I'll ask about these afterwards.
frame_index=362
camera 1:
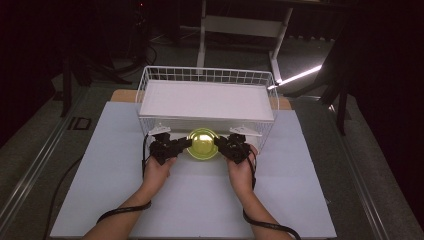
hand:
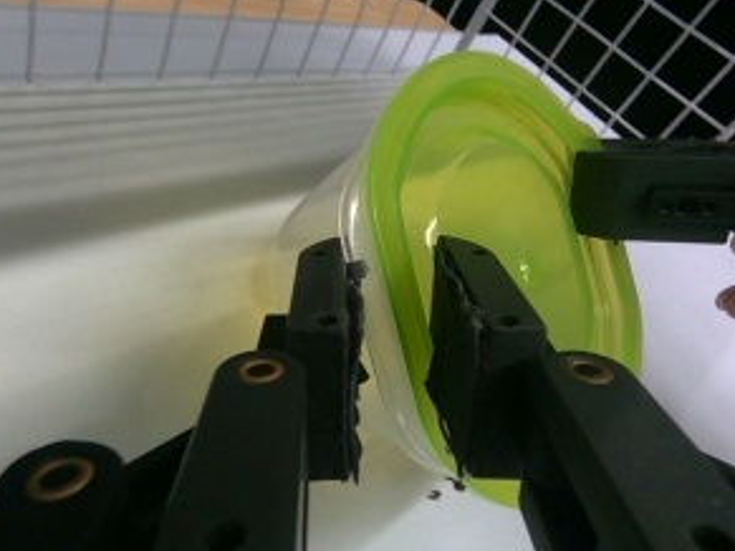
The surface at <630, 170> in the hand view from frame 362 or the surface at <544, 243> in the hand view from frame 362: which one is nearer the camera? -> surface at <630, 170> in the hand view from frame 362
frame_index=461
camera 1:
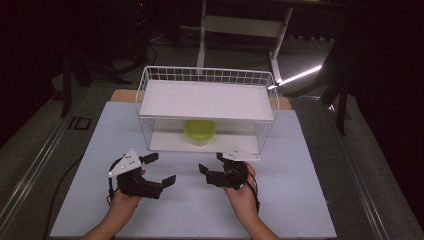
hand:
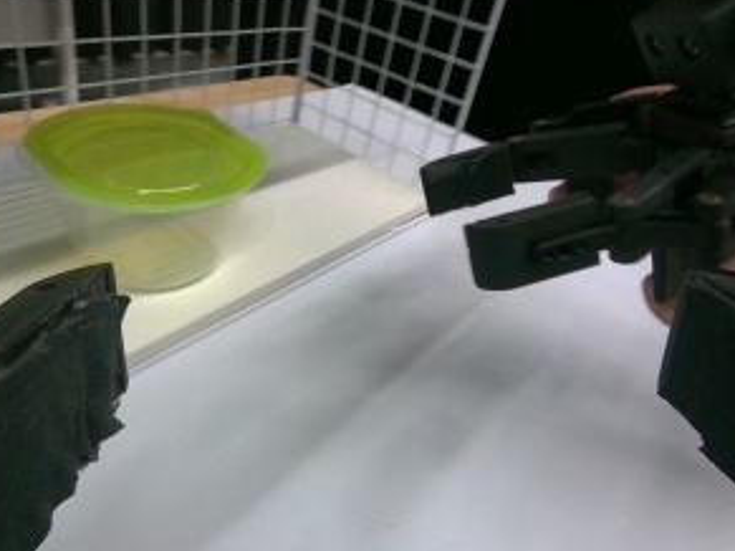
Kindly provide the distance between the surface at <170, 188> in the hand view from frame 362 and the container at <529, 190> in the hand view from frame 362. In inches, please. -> 4.7
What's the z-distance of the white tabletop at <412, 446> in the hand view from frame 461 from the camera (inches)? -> 9.9
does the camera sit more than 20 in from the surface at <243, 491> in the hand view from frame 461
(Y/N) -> N
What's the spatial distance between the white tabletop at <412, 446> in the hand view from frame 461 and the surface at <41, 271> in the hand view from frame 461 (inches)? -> 7.8
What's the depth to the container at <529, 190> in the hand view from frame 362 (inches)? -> 6.3
